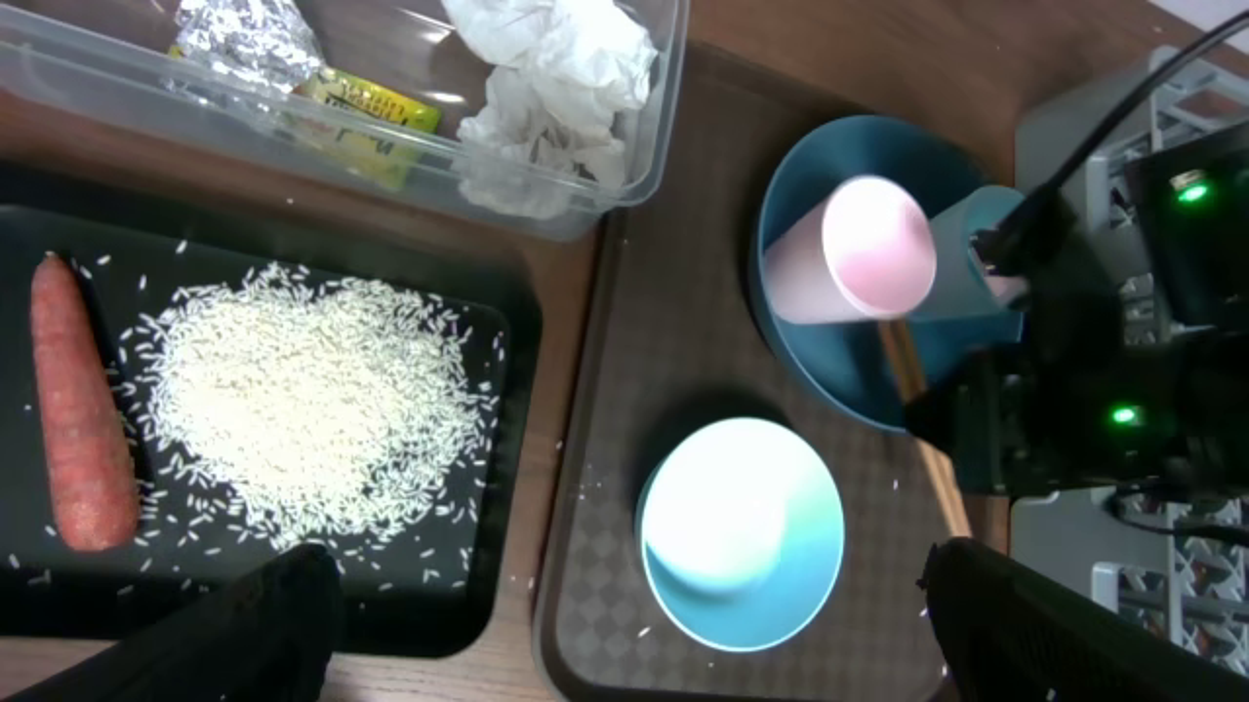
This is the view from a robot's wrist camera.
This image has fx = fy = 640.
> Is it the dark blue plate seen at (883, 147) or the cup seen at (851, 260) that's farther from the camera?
the dark blue plate
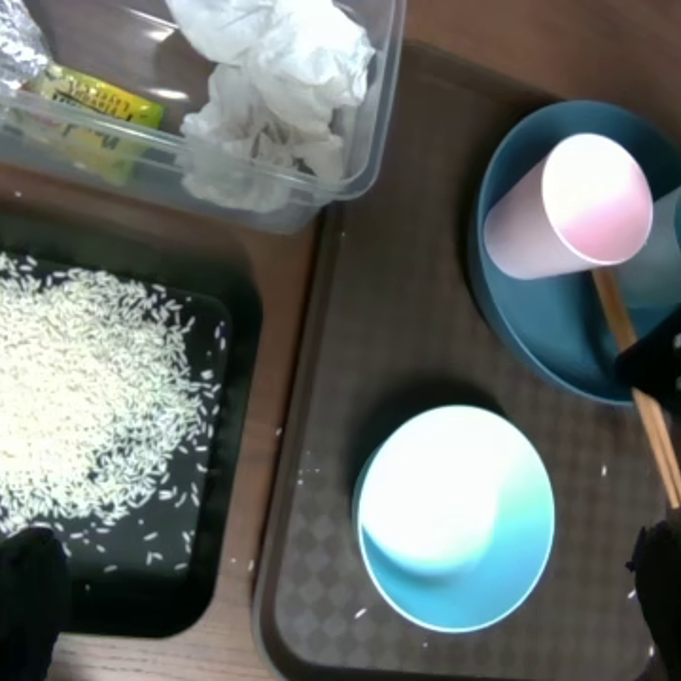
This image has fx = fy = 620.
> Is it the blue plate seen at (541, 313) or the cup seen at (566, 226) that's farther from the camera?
the blue plate
